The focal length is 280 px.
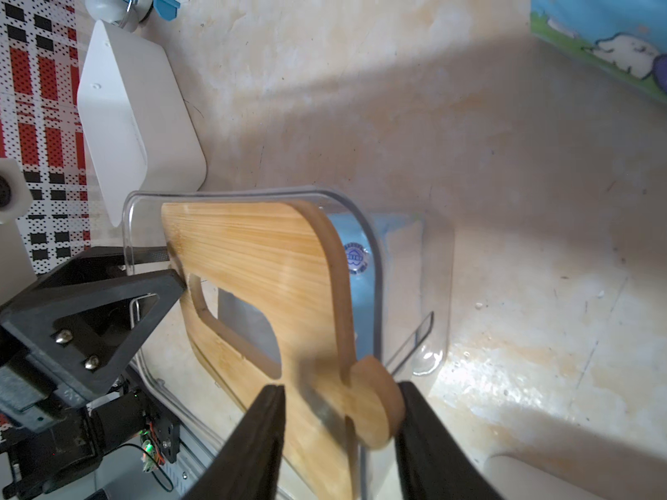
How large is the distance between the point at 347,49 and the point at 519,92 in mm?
117

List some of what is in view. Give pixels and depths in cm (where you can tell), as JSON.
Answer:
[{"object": "clear tissue box", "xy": [437, 259]}, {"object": "white tub", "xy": [134, 117], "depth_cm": 26.2}, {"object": "bamboo lid", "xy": [262, 255], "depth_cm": 10.0}]

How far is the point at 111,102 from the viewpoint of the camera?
0.368m

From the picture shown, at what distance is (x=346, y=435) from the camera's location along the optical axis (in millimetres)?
84

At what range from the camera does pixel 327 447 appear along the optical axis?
93mm

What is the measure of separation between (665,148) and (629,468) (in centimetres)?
14.1

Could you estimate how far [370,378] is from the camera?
0.244 ft

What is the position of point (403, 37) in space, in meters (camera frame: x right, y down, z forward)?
(0.044, -0.126, 0.176)

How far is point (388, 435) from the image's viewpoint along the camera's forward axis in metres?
0.071

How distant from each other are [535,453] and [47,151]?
0.821m

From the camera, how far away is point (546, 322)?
0.149 metres

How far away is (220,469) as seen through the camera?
63mm

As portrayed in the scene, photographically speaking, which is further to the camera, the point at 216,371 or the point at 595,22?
the point at 216,371

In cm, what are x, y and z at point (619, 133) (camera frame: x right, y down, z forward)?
(13.0, -5.0, 12.6)

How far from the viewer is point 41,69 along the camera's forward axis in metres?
0.513

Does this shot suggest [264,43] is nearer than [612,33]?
No

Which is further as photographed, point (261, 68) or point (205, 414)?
point (205, 414)
